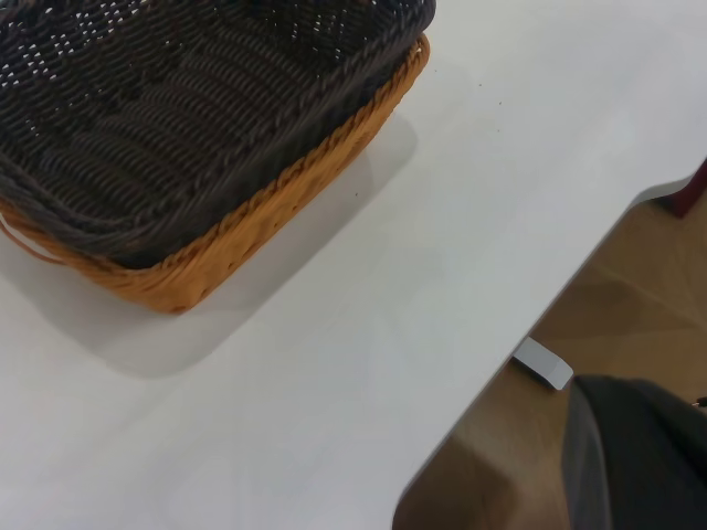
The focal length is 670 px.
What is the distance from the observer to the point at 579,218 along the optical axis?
0.515 meters

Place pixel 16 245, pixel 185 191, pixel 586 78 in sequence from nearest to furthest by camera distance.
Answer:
pixel 185 191 < pixel 16 245 < pixel 586 78

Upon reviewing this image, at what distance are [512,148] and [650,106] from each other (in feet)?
0.461

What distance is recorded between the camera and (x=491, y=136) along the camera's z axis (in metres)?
0.561

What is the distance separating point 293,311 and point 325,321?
0.075 feet

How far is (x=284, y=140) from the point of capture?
406 millimetres

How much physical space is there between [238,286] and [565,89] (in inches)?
13.47

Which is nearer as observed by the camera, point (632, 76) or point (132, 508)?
point (132, 508)

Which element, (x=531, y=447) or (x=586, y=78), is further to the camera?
(x=531, y=447)

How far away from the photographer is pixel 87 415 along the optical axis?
40.2cm

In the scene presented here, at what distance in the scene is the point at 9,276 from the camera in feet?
1.494

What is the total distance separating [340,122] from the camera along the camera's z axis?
455 mm

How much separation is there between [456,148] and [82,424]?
0.342 m

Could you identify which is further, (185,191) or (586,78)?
(586,78)

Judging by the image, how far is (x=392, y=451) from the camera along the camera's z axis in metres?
0.402

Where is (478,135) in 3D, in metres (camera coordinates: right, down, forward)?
(0.098, -0.114, 0.561)

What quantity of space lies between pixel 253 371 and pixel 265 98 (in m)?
0.234

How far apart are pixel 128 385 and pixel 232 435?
0.072 meters

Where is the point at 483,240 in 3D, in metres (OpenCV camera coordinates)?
(0.090, -0.024, 0.497)

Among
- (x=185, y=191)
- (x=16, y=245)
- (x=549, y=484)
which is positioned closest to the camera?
(x=185, y=191)

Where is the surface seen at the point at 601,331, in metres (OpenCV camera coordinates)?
(0.480, 0.118, 1.357)

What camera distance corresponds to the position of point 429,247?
0.490 m

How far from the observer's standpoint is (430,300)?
1.522 feet
